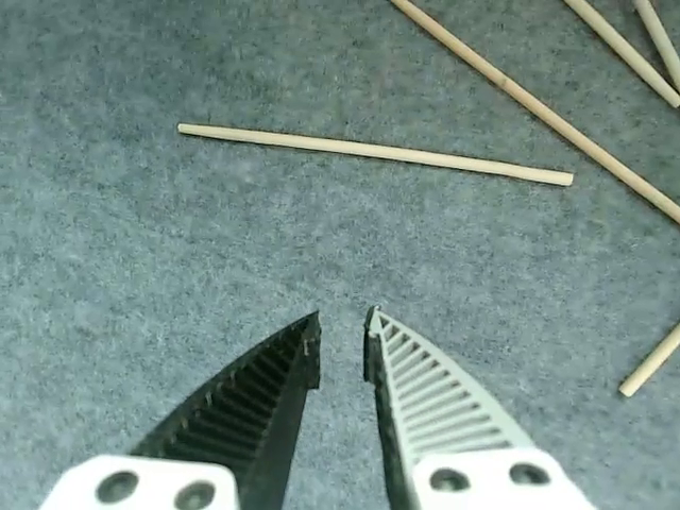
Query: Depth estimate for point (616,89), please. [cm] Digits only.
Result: 22.1
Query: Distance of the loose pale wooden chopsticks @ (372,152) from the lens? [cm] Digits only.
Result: 23.4
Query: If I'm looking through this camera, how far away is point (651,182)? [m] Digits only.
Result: 0.218
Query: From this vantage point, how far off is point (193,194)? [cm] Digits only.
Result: 24.5
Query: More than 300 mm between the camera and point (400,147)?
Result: No.
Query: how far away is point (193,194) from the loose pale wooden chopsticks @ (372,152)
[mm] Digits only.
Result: 93
